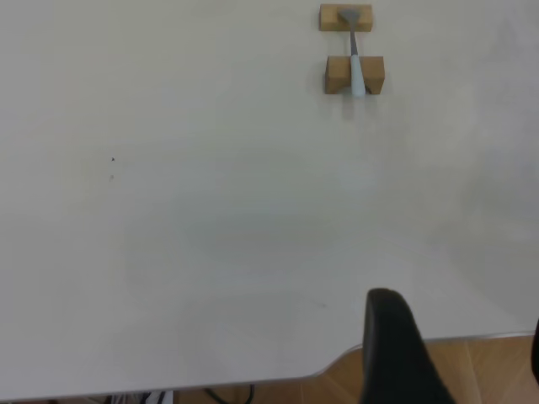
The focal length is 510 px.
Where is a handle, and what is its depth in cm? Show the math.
Position in the image: (358, 84)
Opposite edges: (357, 54), (358, 97)
Size in pixels = √((358 − 357)² + (97 − 54)²) = 43 px
Actual size ≈ 4.8 cm
Distance = focal length × actual size / size in pixels = 510 × 4.8 / 43 = 56.9 cm
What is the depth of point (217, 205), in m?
0.519
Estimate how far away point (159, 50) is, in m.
0.607
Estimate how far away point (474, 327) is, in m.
0.467
